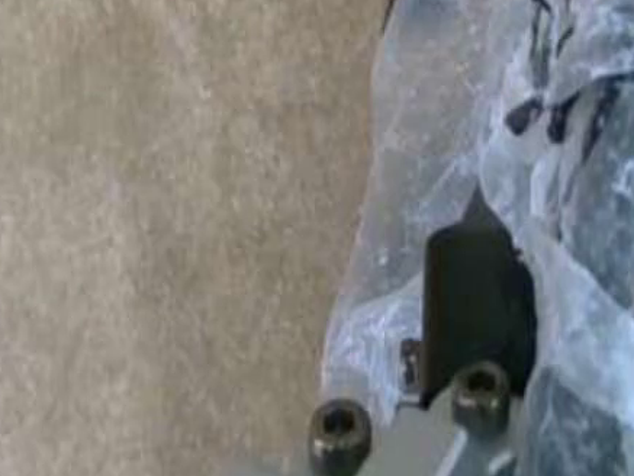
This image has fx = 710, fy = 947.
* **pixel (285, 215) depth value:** 46.1 cm.
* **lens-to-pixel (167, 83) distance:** 50.9 cm.
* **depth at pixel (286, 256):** 45.6 cm.
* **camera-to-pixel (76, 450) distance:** 49.5 cm.
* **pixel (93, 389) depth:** 49.6 cm.
